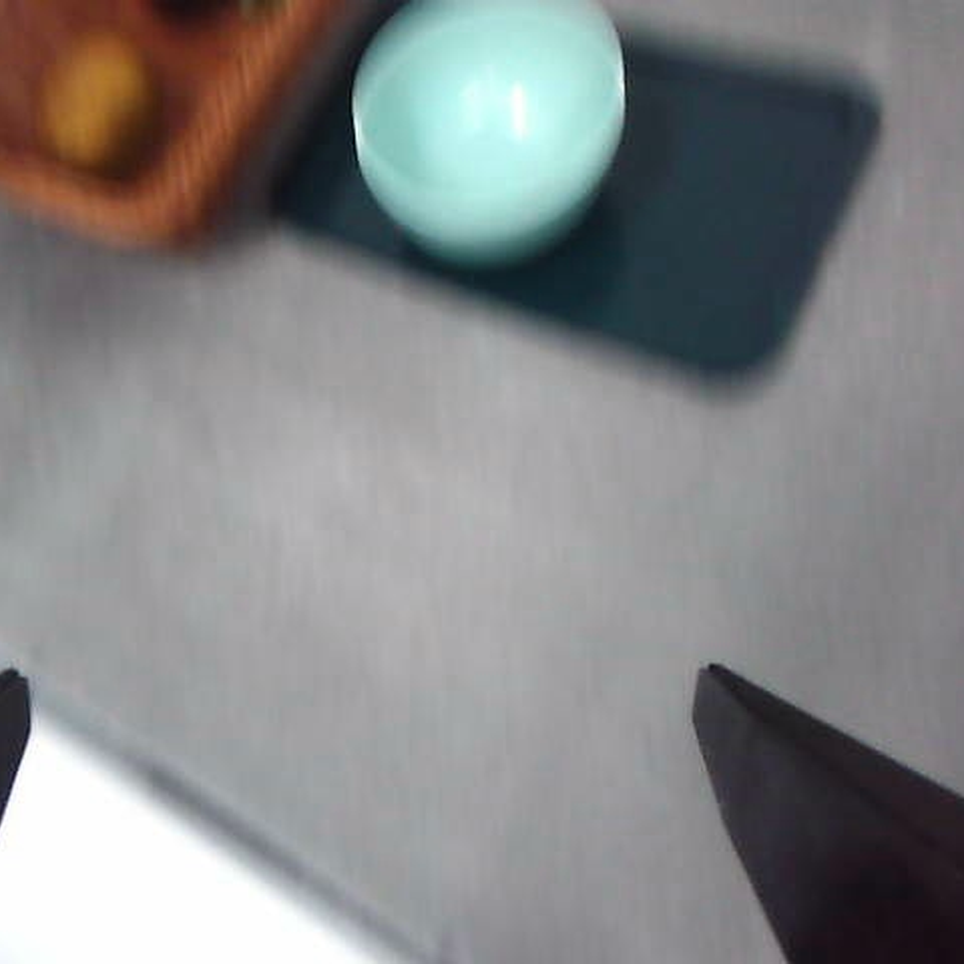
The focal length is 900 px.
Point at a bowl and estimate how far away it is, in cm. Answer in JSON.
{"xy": [491, 101], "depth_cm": 45.2}
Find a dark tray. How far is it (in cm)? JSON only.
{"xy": [691, 262], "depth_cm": 41.9}
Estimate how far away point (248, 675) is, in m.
0.396
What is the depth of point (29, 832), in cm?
39.4
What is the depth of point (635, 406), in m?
0.402
